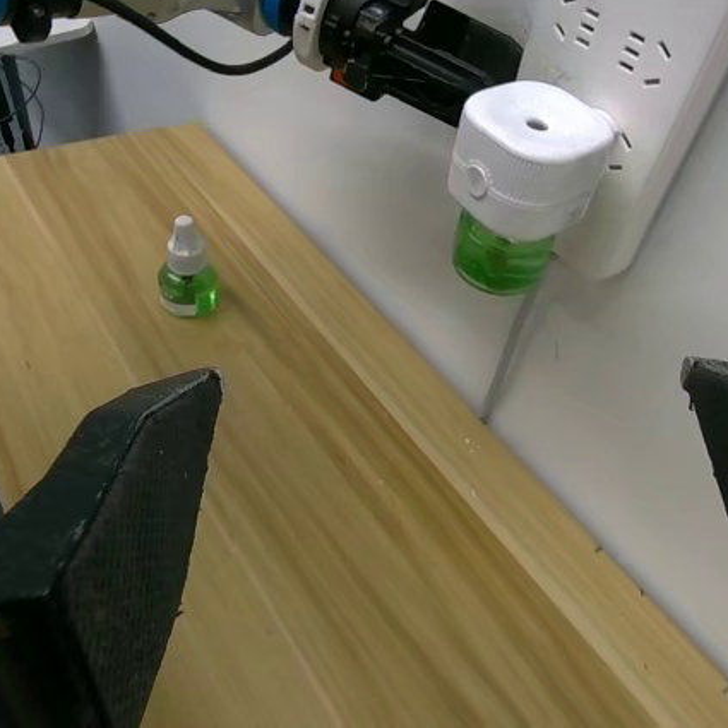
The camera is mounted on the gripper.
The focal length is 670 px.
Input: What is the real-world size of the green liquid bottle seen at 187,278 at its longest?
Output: I'd put the green liquid bottle seen at 187,278 at 2.9 inches.
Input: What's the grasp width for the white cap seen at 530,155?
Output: Close to 2.4 inches.
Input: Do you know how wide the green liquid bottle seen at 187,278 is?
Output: 1.3 inches wide.
